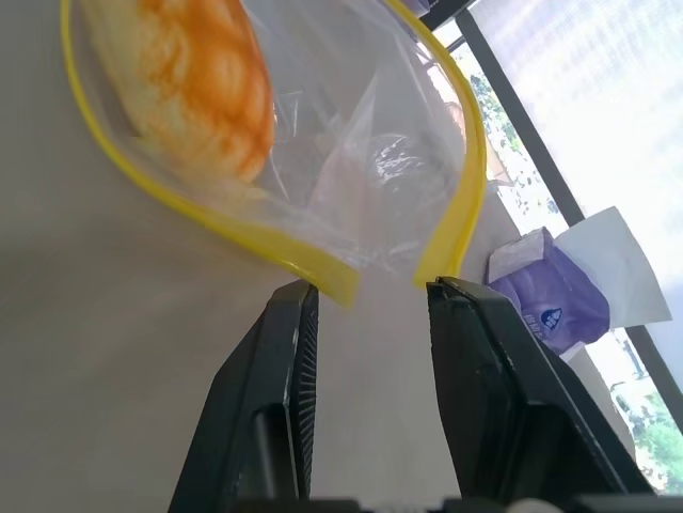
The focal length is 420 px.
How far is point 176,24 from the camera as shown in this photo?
0.118m

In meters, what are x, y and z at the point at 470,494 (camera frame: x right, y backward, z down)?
(0.022, -0.071, 0.040)

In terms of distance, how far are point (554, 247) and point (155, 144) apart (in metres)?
0.367

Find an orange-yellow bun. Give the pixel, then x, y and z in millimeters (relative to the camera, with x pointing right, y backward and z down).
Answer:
(187, 74), at (-44, -122, -54)

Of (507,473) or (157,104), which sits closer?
(507,473)

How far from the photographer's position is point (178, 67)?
0.121 meters

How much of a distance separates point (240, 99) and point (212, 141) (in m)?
0.016

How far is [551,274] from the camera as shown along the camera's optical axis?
0.365m

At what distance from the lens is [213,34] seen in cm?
12.1

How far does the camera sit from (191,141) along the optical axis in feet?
0.440

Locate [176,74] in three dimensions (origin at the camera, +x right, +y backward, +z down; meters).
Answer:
(-0.047, -0.122, -0.054)

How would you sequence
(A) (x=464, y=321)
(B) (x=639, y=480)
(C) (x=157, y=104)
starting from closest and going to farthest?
(B) (x=639, y=480) < (A) (x=464, y=321) < (C) (x=157, y=104)

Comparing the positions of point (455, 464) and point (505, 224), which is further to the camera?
point (505, 224)

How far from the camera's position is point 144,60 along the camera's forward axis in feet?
0.398

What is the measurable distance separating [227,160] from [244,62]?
3.1cm

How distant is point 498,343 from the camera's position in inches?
2.61

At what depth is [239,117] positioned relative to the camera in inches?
5.30
